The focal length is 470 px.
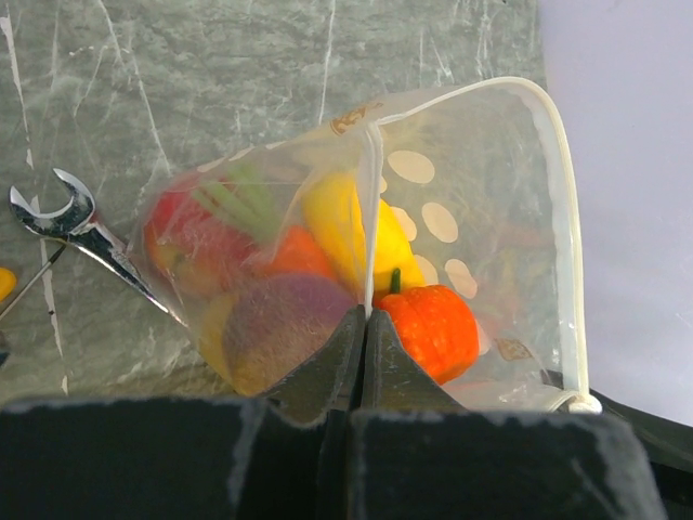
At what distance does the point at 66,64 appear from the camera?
0.322 meters

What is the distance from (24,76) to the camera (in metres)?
0.309

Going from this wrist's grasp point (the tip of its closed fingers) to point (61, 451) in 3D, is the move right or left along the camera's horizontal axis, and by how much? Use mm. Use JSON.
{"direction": "left", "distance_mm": 28}

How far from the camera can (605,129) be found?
590 mm

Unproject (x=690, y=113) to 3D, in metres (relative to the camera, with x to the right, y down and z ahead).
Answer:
(0.401, -0.172, 0.506)

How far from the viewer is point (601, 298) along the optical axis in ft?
2.035

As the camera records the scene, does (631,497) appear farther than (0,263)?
No

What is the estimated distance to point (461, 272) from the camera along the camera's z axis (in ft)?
0.857

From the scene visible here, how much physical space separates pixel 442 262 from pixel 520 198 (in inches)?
2.48

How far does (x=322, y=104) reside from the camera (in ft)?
1.407

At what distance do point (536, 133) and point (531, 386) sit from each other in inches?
5.16

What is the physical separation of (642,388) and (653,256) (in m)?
0.180

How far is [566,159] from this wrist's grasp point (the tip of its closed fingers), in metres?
0.117

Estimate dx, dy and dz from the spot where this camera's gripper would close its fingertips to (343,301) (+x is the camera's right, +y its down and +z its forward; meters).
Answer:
(-0.009, -0.004, 0.015)

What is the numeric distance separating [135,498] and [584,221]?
2.285 feet

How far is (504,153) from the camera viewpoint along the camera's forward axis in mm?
211

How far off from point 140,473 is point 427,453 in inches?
0.76

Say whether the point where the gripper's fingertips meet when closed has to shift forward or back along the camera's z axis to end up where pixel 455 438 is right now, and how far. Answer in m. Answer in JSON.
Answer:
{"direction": "back", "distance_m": 0.117}

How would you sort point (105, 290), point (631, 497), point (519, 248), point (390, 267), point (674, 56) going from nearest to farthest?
point (631, 497)
point (519, 248)
point (390, 267)
point (105, 290)
point (674, 56)

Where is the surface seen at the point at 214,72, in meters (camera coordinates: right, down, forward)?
(-0.102, -0.147, 0.376)

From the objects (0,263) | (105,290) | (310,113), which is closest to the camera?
(0,263)

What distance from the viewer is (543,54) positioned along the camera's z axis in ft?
2.090

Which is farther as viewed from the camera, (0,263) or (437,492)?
(0,263)

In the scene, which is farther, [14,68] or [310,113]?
[310,113]

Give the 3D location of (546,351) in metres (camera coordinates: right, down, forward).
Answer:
(0.104, 0.048, 0.234)

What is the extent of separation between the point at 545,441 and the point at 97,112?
367 millimetres

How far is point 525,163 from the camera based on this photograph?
20.9 centimetres
